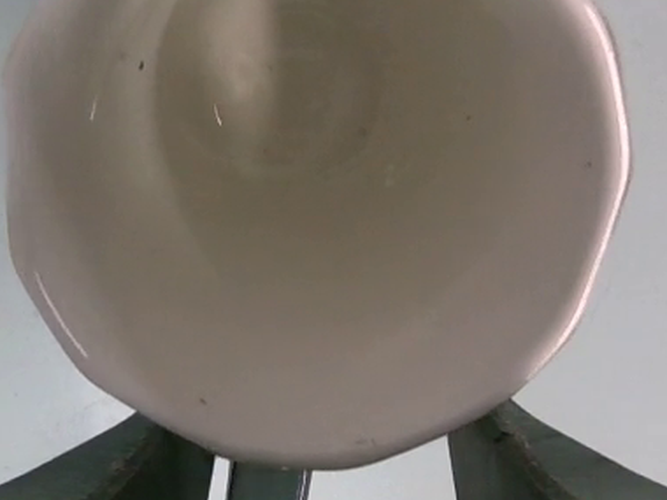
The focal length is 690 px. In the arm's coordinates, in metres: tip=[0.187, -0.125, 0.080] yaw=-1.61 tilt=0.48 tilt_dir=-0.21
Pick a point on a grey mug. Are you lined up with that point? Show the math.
Grey mug: at (316, 178)
Where the gripper would land: (312, 269)
Offset right in the image ≈ 0.001 m
Offset up in the image ≈ 0.032 m
Image right, in the arm's axes = (cos(yaw), sin(yaw)) = (cos(-1.61), sin(-1.61)) = (-0.039, -0.999)
Image up, in the arm's axes = (-sin(yaw), cos(yaw)) = (0.999, -0.039)
Move = offset right * image right + offset up * image up = 0.001 * (-0.039, -0.999) + 0.032 * (0.999, -0.039) = (0.032, -0.002) m
Goal = tip + move = (0.187, -0.125) + (0.032, -0.002) = (0.219, -0.127) m
Distance to move = sqrt(0.032^2 + (-0.002)^2) = 0.032 m
Lined up (within 0.02 m)? 0.032 >= 0.02, so no
